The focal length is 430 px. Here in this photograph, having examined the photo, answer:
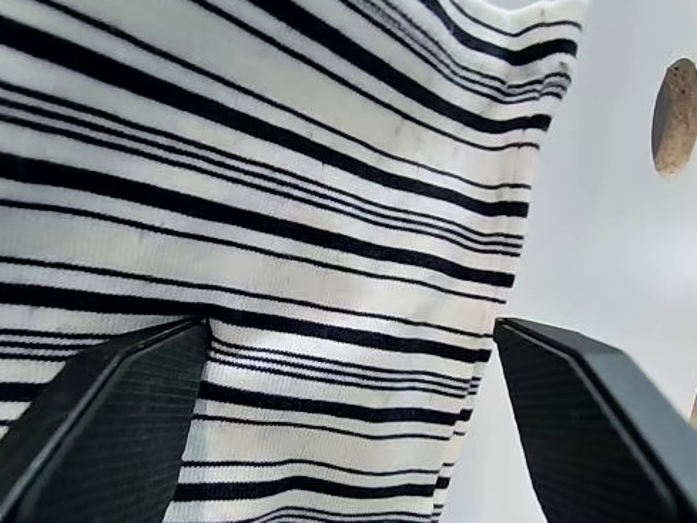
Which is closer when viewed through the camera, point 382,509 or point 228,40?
point 228,40

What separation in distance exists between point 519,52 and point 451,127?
0.028 metres

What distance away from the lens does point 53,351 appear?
83mm

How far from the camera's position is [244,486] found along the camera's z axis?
0.343 ft

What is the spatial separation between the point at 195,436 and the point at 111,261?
45 millimetres

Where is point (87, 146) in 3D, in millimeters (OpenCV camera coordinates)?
(-47, -20, 81)

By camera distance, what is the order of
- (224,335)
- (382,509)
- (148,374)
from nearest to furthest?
1. (148,374)
2. (224,335)
3. (382,509)

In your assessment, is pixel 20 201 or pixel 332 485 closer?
pixel 20 201

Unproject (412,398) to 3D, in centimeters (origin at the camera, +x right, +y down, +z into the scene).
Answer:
(1.9, 4.0, 12.3)

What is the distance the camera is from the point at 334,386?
0.112 meters

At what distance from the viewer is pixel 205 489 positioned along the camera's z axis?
0.101m

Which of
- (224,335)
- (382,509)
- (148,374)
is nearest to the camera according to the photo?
(148,374)

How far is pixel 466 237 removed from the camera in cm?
12.6

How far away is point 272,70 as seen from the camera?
3.72 inches

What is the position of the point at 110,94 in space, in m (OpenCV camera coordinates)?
(-0.042, -0.029, 0.081)

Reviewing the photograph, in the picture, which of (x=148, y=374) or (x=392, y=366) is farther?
(x=392, y=366)

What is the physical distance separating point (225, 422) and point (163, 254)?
1.68 inches

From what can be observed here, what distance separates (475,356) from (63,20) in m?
0.124

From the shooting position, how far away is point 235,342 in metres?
0.100

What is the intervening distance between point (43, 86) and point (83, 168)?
14 mm

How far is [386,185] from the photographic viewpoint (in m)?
0.112

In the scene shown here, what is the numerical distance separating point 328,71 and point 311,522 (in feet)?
0.379

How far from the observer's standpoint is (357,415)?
0.116 m
